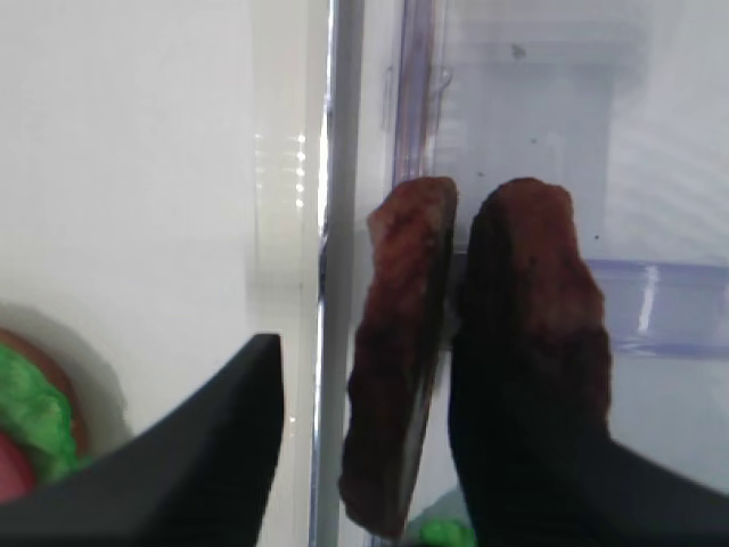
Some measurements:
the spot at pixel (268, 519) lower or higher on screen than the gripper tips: lower
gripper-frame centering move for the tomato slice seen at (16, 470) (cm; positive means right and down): (-11, 6)
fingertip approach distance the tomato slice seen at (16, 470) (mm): 38
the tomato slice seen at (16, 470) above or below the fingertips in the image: below
